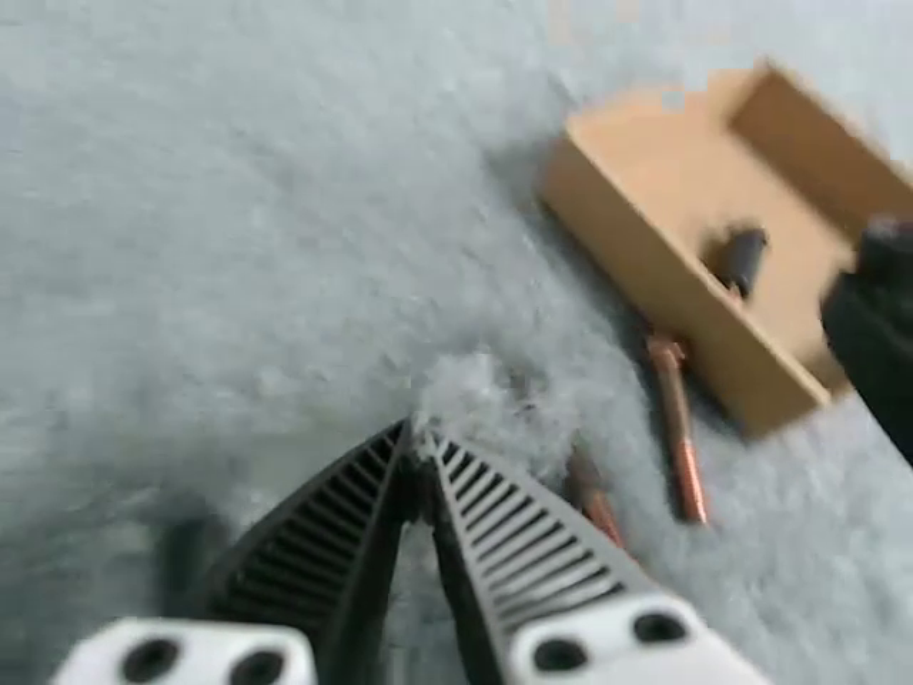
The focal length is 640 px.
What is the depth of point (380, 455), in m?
0.125
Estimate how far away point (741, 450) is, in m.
0.250
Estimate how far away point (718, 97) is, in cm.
32.9
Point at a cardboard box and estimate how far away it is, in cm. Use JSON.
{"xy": [648, 179], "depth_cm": 32.6}
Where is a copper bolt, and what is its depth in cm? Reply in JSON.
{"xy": [666, 356], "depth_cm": 25.4}
